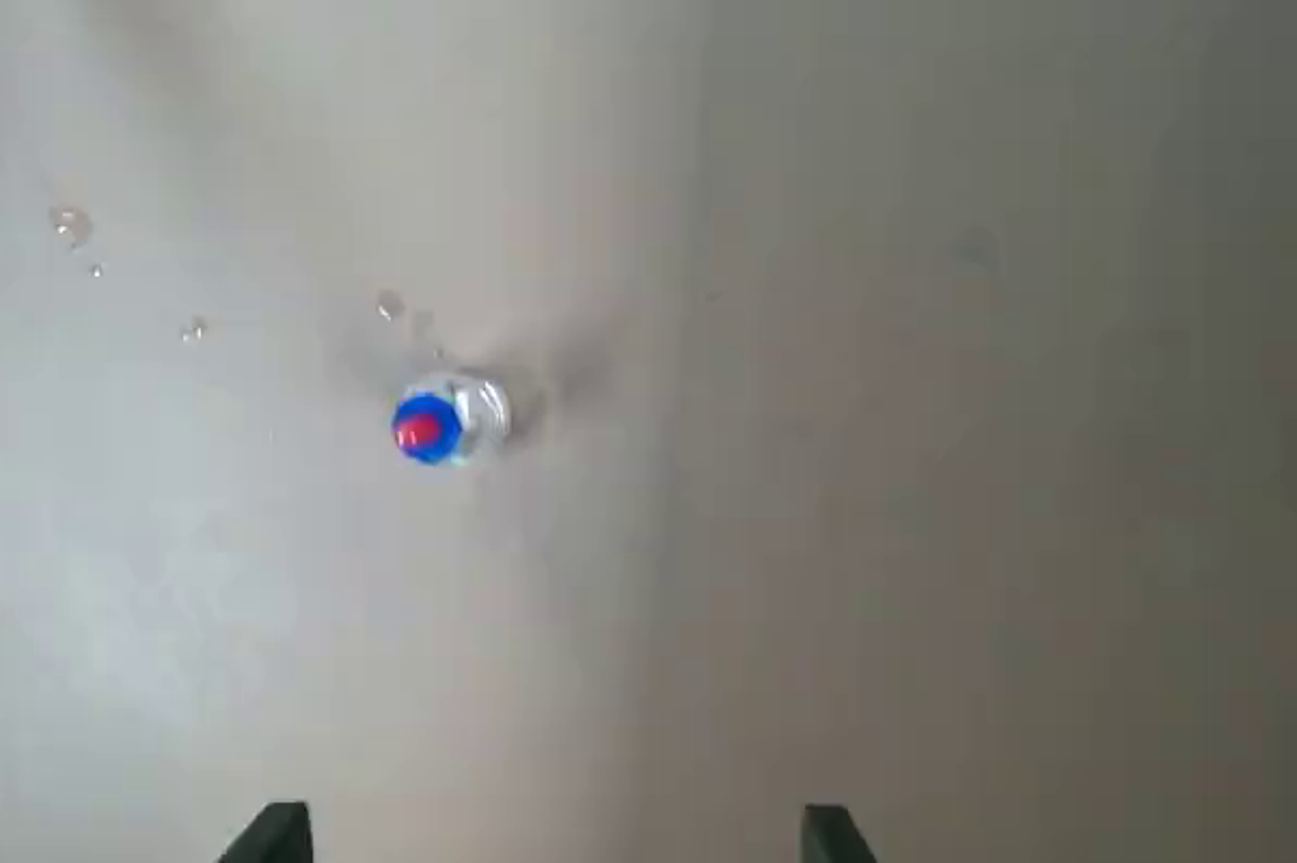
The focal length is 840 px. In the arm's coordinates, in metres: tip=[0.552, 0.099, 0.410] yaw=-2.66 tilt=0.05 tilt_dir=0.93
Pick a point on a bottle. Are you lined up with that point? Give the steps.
Bottle: pixel (449, 419)
Going straight down, the gripper lands at: (628, 519)
Offset right in the picture ≈ -0.093 m
Offset up in the picture ≈ 0.068 m
Picture right, in the arm's axes = (cos(yaw), sin(yaw)) = (cos(-2.66), sin(-2.66)) = (-0.886, -0.463)
Picture up, in the arm's axes = (-sin(yaw), cos(yaw)) = (0.463, -0.886)
Move = offset right × picture right + offset up × picture up = -0.093 × (-0.886, -0.463) + 0.068 × (0.463, -0.886) = (0.114, -0.017) m
Target = tip + move = (0.552, 0.099) + (0.114, -0.017) = (0.666, 0.082) m
Distance to move = √(0.114² + (-0.017)²) = 0.115 m
Lined up (within 0.02 m)? 0.115 ≥ 0.02, so no
